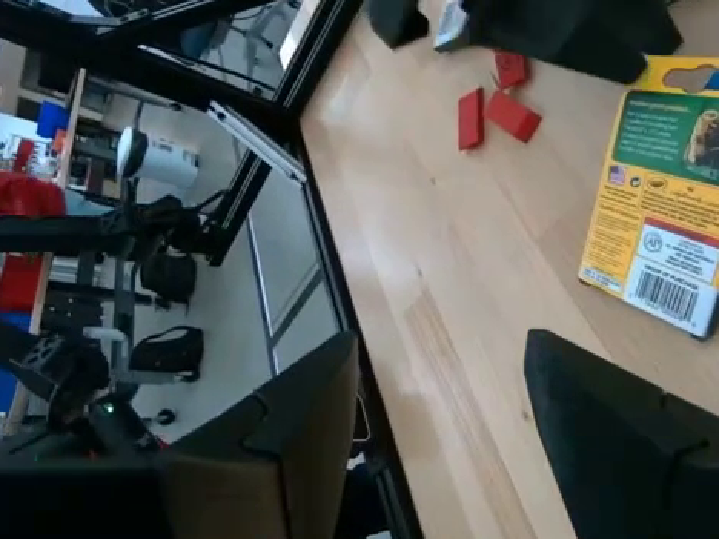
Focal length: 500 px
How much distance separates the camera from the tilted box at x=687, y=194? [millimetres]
Approx. 206 mm
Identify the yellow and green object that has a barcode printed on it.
It is a product box, seen from the side with its printed label and barcode.
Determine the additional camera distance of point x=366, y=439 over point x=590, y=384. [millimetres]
Approx. 322 mm
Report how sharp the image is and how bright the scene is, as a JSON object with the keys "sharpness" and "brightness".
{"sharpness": "slightly soft", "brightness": "moderately bright"}
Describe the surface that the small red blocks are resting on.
They are resting on a light-coloured wooden tabletop.
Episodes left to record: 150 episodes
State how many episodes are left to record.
There are 150 episodes left to record.
